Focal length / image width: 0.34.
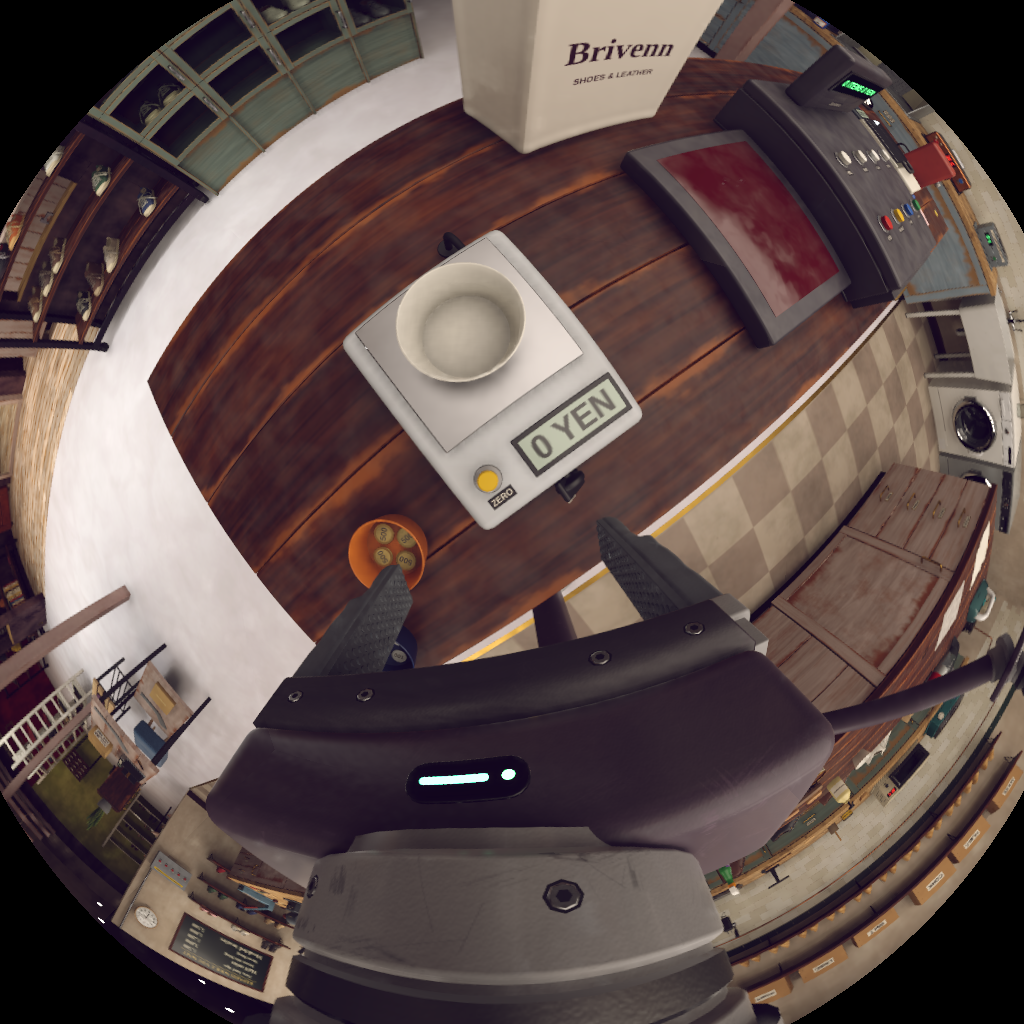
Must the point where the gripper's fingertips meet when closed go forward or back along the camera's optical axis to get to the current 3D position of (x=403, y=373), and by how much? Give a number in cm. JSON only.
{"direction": "forward", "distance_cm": 9.6}

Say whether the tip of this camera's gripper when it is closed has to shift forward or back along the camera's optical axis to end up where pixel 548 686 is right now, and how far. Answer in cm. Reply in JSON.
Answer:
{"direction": "back", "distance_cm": 12.4}

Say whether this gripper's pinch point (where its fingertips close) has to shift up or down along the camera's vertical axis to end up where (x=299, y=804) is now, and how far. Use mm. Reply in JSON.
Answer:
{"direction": "down", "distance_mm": 20}

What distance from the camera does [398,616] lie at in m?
0.161

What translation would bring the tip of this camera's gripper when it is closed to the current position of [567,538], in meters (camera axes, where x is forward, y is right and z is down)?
(0.233, 0.072, 0.005)

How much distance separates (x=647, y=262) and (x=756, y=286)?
0.486ft

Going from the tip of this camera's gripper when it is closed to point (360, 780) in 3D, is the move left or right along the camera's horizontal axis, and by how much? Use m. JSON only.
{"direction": "left", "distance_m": 0.019}

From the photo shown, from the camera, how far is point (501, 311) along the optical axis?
26.8 cm

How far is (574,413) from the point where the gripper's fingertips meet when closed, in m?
0.171

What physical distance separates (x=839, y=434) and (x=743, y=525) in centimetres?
86.2

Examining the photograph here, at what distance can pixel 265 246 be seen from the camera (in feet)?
1.001

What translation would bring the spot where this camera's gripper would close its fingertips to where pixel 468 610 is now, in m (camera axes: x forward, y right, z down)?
(0.252, -0.050, 0.099)

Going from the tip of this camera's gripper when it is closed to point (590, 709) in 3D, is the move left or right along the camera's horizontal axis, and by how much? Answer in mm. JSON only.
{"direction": "right", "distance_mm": 19}

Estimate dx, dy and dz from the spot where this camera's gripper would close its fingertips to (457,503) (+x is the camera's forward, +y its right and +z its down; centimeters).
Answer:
(21.9, -5.7, -3.7)

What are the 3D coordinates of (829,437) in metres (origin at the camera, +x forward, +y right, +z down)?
(1.289, 1.675, -0.393)

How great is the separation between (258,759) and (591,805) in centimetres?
6.2

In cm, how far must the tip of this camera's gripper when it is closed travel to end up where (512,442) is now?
14.7

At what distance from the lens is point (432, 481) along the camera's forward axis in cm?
39.5

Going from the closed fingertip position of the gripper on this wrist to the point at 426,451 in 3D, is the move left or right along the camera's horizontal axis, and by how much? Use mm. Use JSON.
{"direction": "left", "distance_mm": 71}

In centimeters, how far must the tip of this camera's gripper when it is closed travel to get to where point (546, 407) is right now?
16.9
